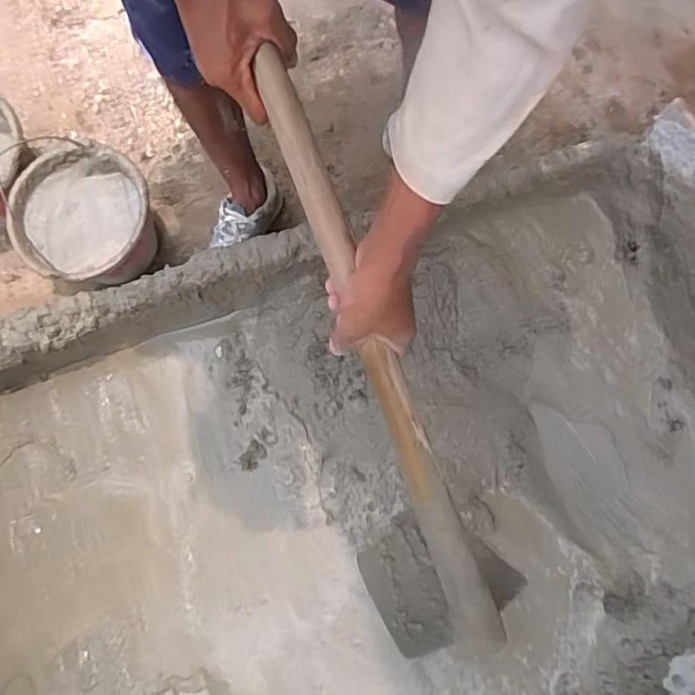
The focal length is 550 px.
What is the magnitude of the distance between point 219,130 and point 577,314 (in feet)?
2.154

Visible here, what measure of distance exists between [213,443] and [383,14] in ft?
3.207

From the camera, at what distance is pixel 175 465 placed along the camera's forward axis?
0.918m

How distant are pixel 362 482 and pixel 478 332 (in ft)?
1.035

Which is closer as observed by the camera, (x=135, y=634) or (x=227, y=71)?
(x=227, y=71)

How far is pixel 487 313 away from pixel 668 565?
489 mm

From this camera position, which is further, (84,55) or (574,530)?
(84,55)

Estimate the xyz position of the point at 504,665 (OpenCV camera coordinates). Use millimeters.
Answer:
(242, 489, 841)

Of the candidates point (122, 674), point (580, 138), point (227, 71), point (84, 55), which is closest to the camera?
point (227, 71)

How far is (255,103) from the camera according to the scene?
480mm

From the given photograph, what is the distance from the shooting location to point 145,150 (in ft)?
3.770

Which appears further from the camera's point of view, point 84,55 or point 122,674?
point 84,55

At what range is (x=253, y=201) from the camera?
999 millimetres

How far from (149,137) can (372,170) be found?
477 mm

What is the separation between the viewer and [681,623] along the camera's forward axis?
0.839 m

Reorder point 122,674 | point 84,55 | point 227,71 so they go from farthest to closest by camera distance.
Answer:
1. point 84,55
2. point 122,674
3. point 227,71

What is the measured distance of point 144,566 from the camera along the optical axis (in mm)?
889

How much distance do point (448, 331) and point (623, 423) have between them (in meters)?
0.331

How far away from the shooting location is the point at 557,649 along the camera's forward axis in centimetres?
84.5

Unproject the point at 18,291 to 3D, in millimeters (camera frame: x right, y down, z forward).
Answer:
(-658, -112, 1092)

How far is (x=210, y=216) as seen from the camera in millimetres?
1118

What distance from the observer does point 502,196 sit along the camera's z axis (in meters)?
0.832

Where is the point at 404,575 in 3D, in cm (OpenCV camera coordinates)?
(7.9, 31.8, 76.2)
